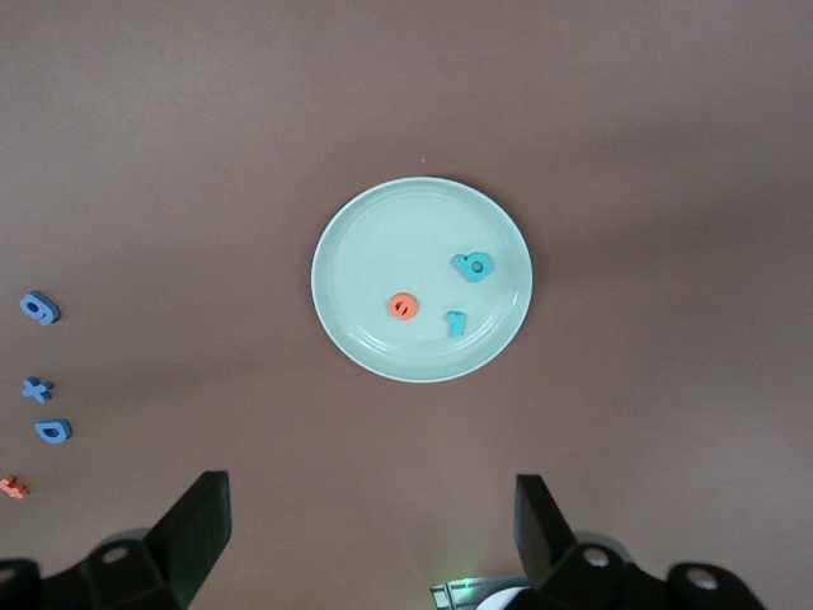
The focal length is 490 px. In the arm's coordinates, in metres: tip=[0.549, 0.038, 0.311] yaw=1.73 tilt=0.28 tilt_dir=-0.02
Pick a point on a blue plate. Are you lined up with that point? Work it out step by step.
Blue plate: at (394, 242)
Where the gripper would land: (410, 244)
Gap right in the image ≈ -0.014 m
Gap up in the image ≈ 0.002 m
Image right, in the arm's axes = (cos(yaw), sin(yaw)) = (cos(1.73), sin(1.73)) = (-0.159, 0.987)
Image up, in the arm's axes = (-sin(yaw), cos(yaw)) = (-0.987, -0.159)
Move = gap right × image right + gap up × image up = -0.014 × (-0.159, 0.987) + 0.002 × (-0.987, -0.159) = (0.000, -0.014) m
Goal = tip + move = (0.549, 0.038) + (0.000, -0.014) = (0.549, 0.024) m
Distance to move = √(0.000² + (-0.014)²) = 0.014 m
Lined up (within 0.02 m)? 0.014 < 0.02, so yes
